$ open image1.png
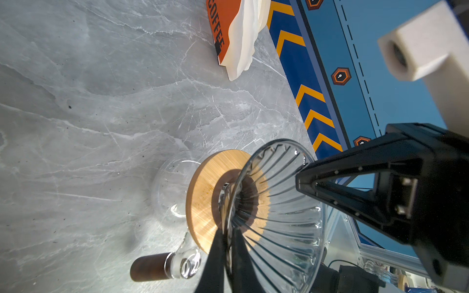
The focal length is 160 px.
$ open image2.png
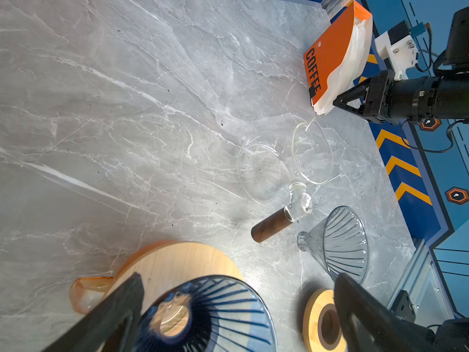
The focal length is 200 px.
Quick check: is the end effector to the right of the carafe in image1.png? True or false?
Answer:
True
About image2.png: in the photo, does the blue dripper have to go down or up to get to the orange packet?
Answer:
up
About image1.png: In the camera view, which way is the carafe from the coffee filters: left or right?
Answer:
left
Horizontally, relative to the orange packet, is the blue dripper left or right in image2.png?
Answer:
left
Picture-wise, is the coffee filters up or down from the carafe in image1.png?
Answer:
up
